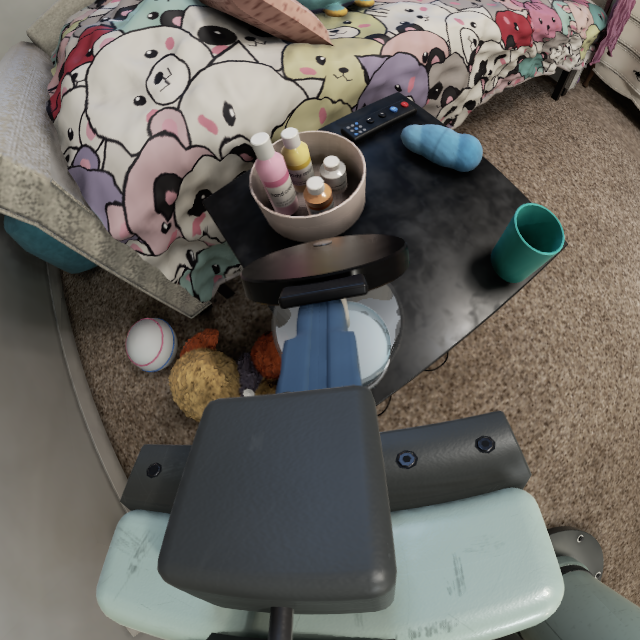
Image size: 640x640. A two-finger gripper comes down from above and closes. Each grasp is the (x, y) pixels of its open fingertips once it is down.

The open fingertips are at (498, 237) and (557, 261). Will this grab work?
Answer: Yes

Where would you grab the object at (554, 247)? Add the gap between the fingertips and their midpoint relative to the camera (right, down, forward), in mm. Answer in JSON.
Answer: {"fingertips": [[504, 215], [554, 264]], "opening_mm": 90, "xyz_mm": [265, -101, 348]}

